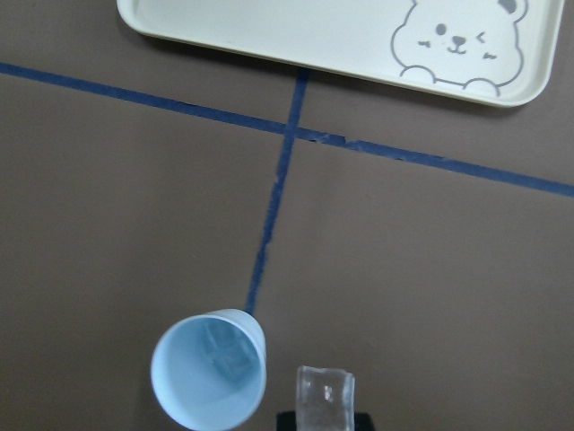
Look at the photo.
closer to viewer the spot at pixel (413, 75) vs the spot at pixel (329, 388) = The spot at pixel (329, 388).
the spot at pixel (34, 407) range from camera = 368 mm.
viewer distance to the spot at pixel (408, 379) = 349 mm.
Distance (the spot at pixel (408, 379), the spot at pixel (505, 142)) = 217 mm.
